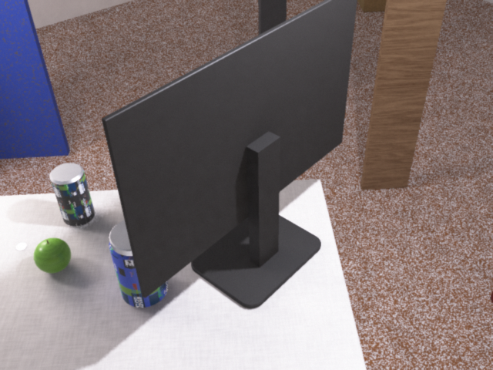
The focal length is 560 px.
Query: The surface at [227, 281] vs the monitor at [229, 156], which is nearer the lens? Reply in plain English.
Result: Of the monitor at [229, 156] and the surface at [227, 281], the one nearer the lens is the monitor at [229, 156].
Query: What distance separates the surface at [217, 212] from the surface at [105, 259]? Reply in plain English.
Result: The distance of the surface at [217, 212] from the surface at [105, 259] is about 30.7 cm.
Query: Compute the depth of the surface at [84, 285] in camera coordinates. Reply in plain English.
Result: The surface at [84, 285] appears at a camera distance of 104.5 cm.
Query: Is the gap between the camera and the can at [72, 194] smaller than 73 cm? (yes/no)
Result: No.
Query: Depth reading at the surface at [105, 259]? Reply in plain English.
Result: Looking through the camera, the surface at [105, 259] is about 109.3 cm away.
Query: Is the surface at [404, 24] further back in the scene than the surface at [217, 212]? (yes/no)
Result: Yes.
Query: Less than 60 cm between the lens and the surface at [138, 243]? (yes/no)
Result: No.
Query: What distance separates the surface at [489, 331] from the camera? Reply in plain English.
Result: The range from the camera to the surface at [489, 331] is 183.8 cm.
